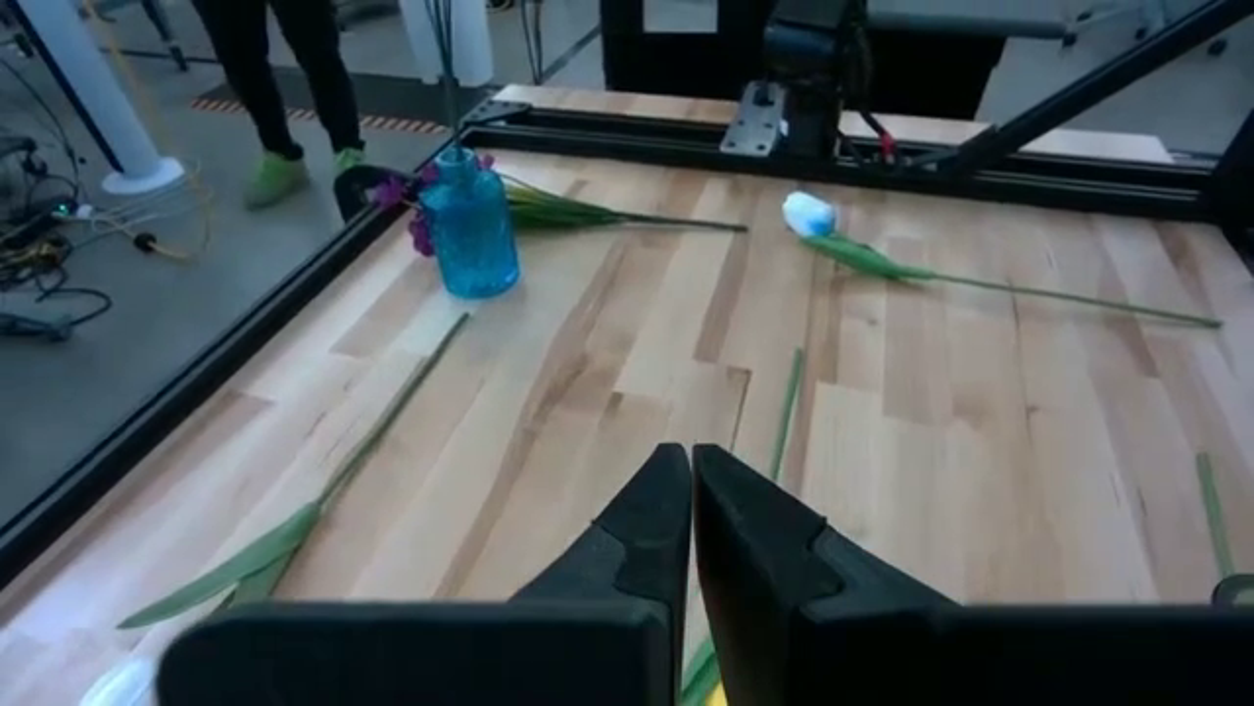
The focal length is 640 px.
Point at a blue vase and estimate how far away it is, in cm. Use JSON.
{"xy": [463, 202], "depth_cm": 46.8}
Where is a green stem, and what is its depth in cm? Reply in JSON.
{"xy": [947, 277], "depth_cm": 50.3}
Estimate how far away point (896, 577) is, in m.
0.063
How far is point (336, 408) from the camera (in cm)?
42.8
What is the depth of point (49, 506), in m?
0.357
